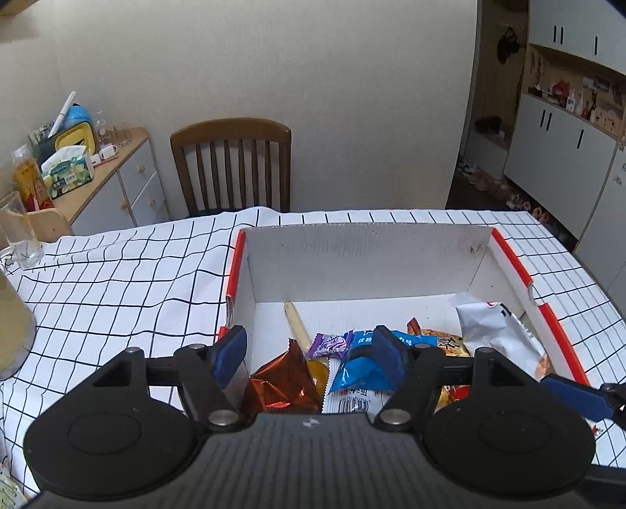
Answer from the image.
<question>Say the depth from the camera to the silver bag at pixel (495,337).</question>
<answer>about 19.8 centimetres</answer>
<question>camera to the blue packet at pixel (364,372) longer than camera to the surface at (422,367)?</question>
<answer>yes</answer>
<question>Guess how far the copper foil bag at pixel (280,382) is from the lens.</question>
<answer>about 20.5 centimetres</answer>
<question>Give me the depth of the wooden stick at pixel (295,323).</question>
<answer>about 31.0 centimetres</answer>
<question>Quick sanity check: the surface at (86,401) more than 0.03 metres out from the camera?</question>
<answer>yes</answer>
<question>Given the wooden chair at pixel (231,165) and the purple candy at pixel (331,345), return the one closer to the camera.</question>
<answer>the purple candy</answer>
